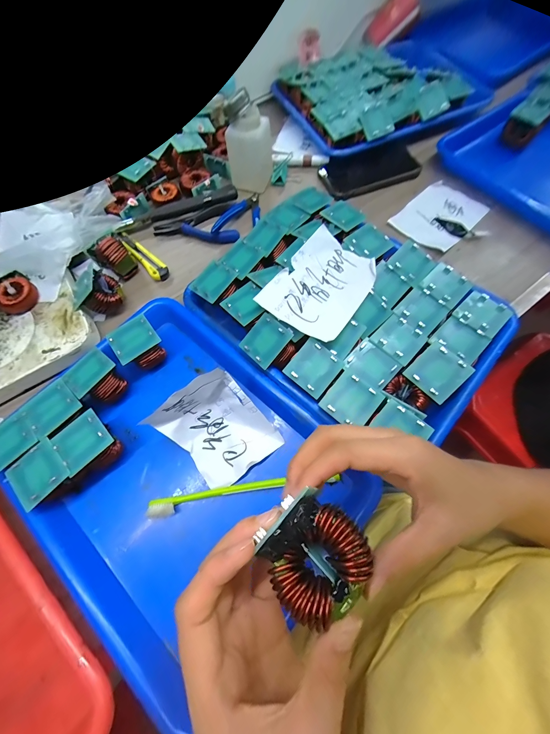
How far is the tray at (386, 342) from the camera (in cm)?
32.9
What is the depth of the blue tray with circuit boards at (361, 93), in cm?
51.4
